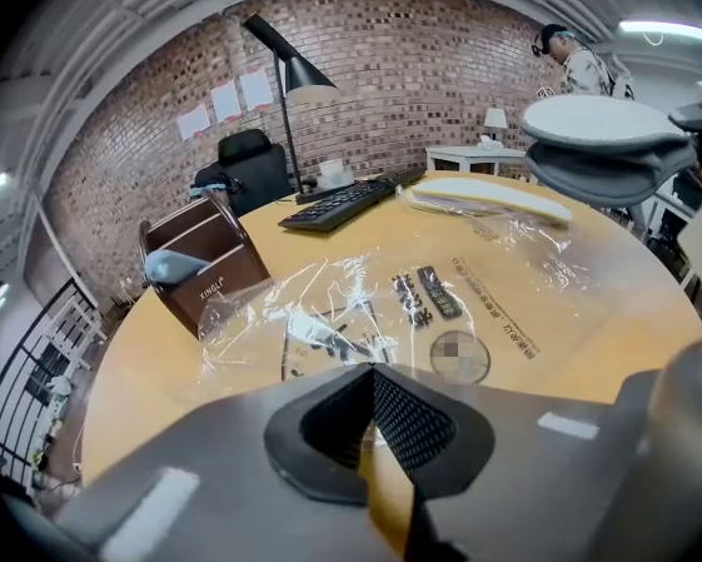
distance camera to point (414, 429): 7 cm
distance camera to the bag at (384, 302): 15 cm
distance camera to point (523, 361): 8 cm
distance camera to point (302, 132): 122 cm
distance camera to point (433, 223): 25 cm
distance camera to point (483, 222): 22 cm
estimated depth of point (199, 283): 16 cm
